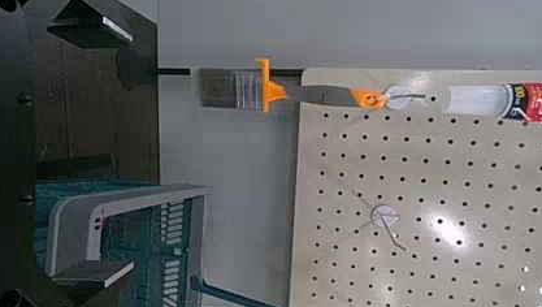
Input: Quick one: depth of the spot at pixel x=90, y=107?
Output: 37.2 cm
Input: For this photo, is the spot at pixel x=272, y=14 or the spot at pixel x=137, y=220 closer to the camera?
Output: The spot at pixel x=137, y=220
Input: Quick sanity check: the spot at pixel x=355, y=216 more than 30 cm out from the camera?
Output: Yes
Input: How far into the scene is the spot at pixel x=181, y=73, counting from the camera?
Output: 48.4 cm
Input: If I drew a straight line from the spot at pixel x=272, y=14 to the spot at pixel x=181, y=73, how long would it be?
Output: 18.0 cm
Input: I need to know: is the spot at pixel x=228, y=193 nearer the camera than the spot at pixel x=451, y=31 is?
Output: No
